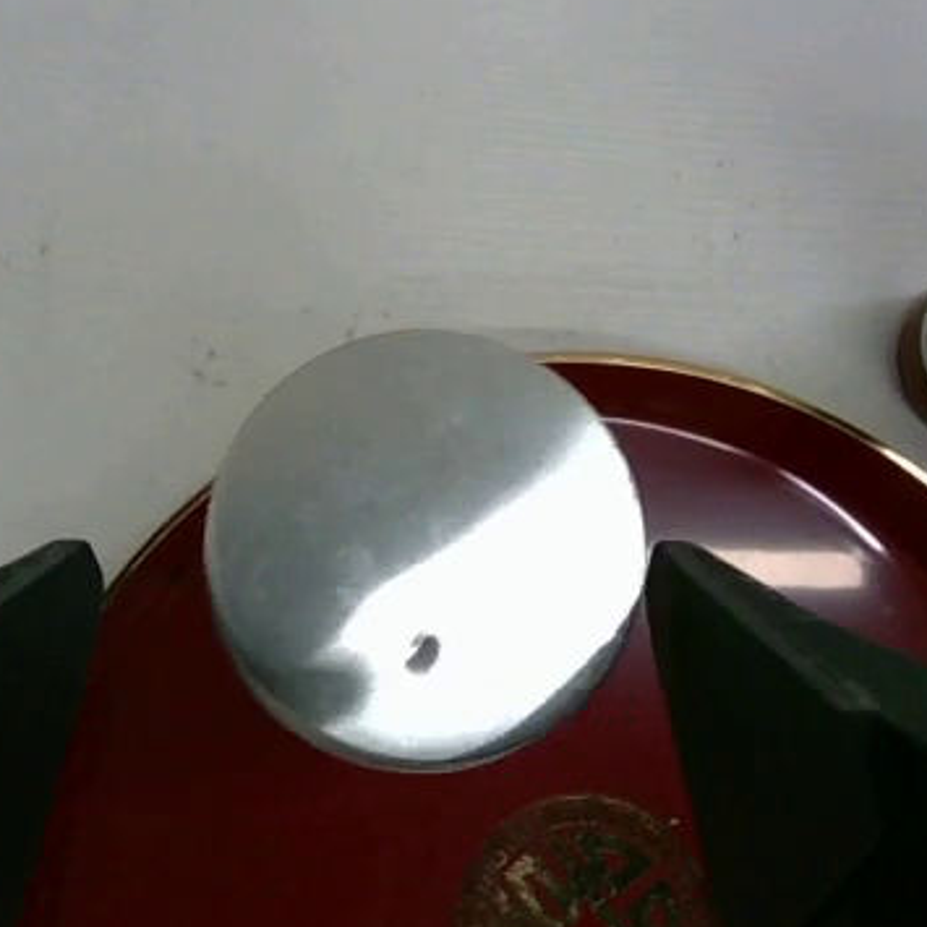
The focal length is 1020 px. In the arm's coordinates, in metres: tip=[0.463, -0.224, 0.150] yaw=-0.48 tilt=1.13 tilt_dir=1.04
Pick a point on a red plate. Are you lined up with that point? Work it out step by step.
Red plate: pixel (254, 902)
Spot straight below the gripper: (367, 566)
Gap right in the picture ≈ -0.019 m
Gap up in the picture ≈ -0.070 m
Picture right, in the arm's axes = (cos(yaw), sin(yaw)) = (cos(-0.48), sin(-0.48)) = (0.887, -0.462)
Picture up, in the arm's axes = (-sin(yaw), cos(yaw)) = (0.462, 0.887)
Move = gap right · picture right + gap up · picture up = -0.019 · (0.887, -0.462) + (-0.070) · (0.462, 0.887) = (-0.049, -0.053) m
Goal = tip + move = (0.463, -0.224) + (-0.049, -0.053) = (0.414, -0.277) m
Length of the move = √((-0.049)² + (-0.053)²) = 0.072 m
Lined up (within 0.02 m)? 0.072 ≥ 0.02, so no
